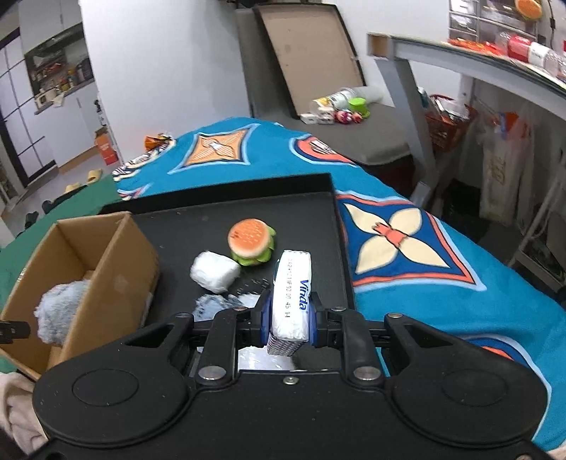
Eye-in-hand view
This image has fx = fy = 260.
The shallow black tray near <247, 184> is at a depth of 0.37 metres.
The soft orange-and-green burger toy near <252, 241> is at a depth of 0.29 metres.
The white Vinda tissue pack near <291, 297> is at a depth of 0.12 metres.
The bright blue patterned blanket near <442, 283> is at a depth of 0.25 metres.
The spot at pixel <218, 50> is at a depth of 1.29 metres.
